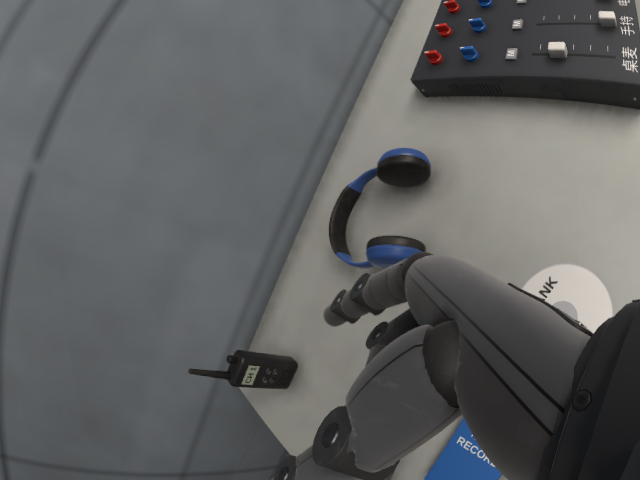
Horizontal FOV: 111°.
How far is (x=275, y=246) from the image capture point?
63.2cm

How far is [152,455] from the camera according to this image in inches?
22.26

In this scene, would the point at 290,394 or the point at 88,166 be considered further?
the point at 290,394

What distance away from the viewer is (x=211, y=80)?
1.558ft

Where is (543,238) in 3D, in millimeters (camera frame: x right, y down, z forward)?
(254, -2, 317)

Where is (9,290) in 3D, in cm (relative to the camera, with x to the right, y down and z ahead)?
(-48.6, 7.9, 35.0)

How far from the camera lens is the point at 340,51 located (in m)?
0.60

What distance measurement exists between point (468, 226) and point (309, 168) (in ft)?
1.12

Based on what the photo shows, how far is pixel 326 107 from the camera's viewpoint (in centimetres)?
61.8

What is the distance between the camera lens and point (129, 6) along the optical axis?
0.36 metres

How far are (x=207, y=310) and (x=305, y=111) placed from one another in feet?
1.36

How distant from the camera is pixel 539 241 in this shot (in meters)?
0.32

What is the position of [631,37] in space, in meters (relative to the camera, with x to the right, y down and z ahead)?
(0.380, -0.247, 0.216)

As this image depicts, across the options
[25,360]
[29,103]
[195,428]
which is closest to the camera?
[29,103]

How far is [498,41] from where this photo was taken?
14.58 inches

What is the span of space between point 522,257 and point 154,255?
20.90 inches

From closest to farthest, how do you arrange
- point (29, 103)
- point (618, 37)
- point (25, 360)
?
point (618, 37)
point (29, 103)
point (25, 360)

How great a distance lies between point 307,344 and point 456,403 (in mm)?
484

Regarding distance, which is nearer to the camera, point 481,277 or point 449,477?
point 481,277

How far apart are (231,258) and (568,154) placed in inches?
21.76

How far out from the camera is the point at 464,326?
7.6 cm

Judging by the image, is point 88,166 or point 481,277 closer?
point 481,277

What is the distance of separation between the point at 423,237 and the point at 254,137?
0.33 metres
